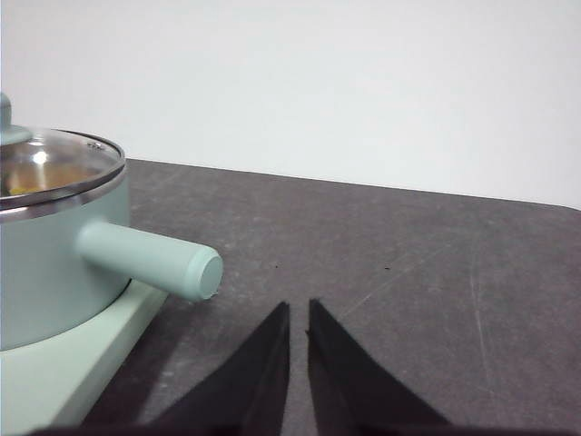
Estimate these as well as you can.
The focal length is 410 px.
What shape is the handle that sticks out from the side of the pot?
Cylindrical, with a rounded end
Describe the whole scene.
A pale green pot with a clear, metal-rimmed lid sits on a matching light green base at the left. The rest of the dark, worn surface is mostly empty, with a plain white background behind it. Blurry dark gripper fingers reach in from the bottom edge.
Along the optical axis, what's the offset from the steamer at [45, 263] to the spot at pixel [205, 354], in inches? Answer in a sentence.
It's 3.6 inches farther away.
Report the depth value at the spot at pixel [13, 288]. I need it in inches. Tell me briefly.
Maybe 8.9 inches.
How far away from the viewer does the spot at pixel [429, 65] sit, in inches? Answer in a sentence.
The depth is 26.1 inches.
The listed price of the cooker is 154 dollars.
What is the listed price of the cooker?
154 dollars
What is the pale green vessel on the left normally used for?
Cooking food
